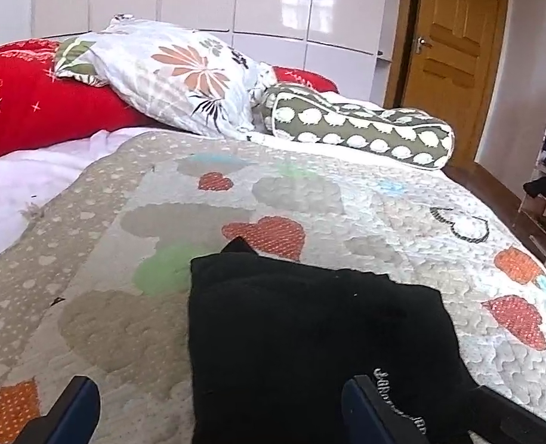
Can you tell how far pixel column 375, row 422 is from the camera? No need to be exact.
86mm
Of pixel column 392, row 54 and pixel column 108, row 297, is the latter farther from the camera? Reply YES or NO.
NO
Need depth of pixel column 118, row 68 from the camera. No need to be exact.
597mm
